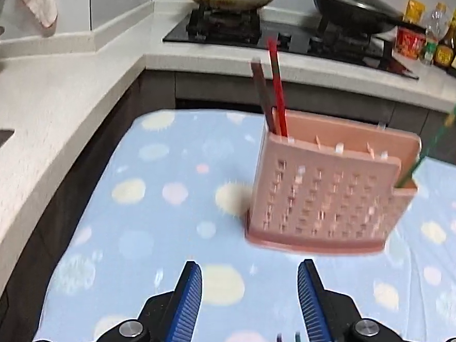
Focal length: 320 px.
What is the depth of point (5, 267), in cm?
24.9
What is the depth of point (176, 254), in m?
0.345
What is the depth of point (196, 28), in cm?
86.2
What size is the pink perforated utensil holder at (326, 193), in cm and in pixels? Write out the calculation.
True size: about 16.0 cm
Opposite edges: (322, 253), (347, 120)
Size in the image = sqrt((347 - 322)^2 + (253 - 120)^2) = 135 px
